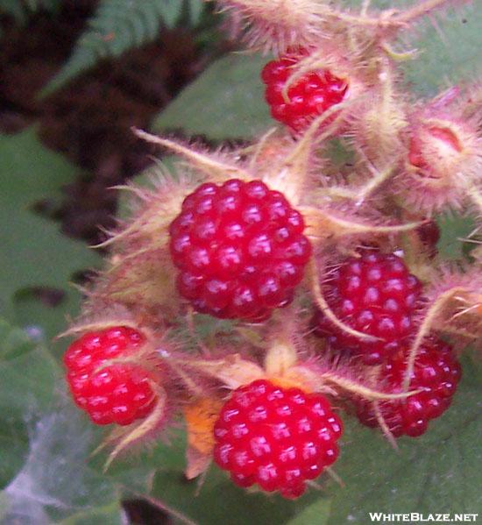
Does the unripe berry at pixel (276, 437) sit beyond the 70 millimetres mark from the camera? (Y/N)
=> Y.
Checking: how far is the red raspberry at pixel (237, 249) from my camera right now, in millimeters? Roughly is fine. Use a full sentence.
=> The distance between the camera and the red raspberry at pixel (237, 249) comes out to 104 millimetres.
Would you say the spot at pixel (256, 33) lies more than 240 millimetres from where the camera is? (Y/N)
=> N.
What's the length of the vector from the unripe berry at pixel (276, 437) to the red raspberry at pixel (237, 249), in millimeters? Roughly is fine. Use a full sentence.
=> The unripe berry at pixel (276, 437) and the red raspberry at pixel (237, 249) sit about 18 millimetres from each other.
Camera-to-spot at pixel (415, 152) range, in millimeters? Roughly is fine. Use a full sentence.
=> Along the camera's viewing axis, the spot at pixel (415, 152) is 109 millimetres out.
